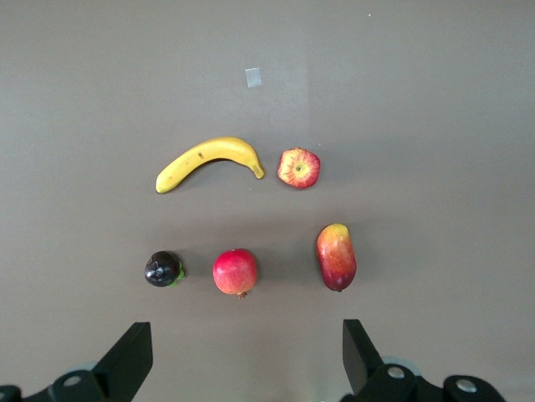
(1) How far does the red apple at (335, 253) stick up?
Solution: About 5.3 cm
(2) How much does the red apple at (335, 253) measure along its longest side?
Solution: About 11.4 cm
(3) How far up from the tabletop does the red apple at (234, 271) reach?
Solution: About 6.4 cm
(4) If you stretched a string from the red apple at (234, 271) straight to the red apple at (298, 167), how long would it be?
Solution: About 20.5 cm
